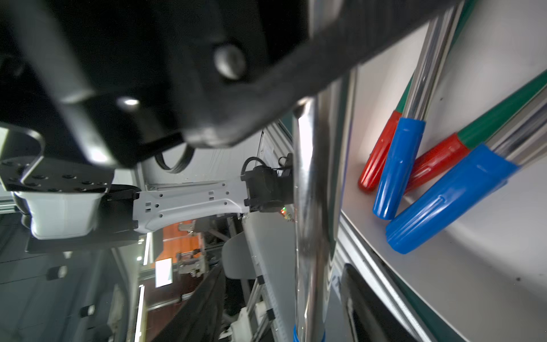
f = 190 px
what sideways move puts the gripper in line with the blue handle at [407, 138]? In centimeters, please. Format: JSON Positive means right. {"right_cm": 13.3}
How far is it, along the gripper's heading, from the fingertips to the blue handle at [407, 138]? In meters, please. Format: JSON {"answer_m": 0.130}
